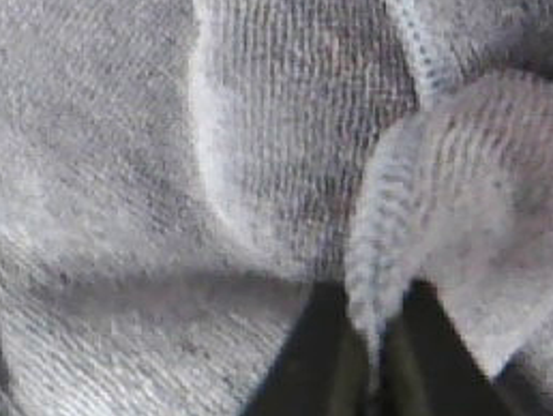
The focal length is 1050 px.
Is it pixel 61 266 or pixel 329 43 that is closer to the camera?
pixel 329 43

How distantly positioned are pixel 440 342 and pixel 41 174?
0.100 m

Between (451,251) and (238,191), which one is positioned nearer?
(451,251)

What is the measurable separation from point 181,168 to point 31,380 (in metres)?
0.041

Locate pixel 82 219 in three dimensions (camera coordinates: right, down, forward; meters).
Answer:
(-0.033, 0.002, 0.186)

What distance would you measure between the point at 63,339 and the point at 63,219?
0.021m

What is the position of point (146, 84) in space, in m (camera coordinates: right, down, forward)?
(-0.021, -0.020, 0.176)

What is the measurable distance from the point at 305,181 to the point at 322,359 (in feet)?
0.227

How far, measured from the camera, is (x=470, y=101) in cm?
13.0

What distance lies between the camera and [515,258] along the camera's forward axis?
0.134 m

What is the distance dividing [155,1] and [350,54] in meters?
0.036

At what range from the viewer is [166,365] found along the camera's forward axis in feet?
0.560

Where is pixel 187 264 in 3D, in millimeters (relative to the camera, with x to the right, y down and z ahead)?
(-15, 9, 184)

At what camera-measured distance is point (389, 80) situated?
0.515 ft

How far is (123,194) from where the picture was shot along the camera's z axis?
18.3cm

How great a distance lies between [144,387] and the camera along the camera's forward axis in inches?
6.70

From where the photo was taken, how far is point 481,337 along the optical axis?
138 millimetres

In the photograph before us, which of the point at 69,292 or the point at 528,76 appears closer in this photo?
the point at 528,76

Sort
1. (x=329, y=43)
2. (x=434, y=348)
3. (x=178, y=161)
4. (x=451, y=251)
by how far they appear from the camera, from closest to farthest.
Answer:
(x=434, y=348) < (x=451, y=251) < (x=329, y=43) < (x=178, y=161)

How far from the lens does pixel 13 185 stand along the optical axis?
0.608ft

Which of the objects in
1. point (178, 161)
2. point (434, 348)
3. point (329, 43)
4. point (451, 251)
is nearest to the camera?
point (434, 348)

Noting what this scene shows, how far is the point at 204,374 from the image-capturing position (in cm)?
16.8

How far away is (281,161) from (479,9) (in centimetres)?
4.2
